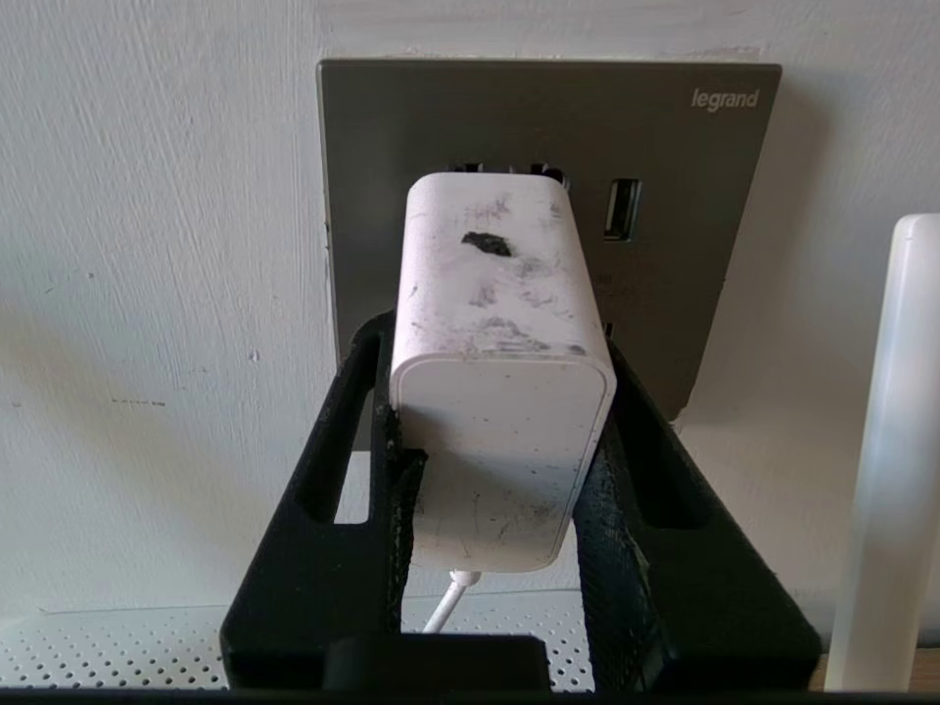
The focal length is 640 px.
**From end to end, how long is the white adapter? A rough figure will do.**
Approximately 7 centimetres.

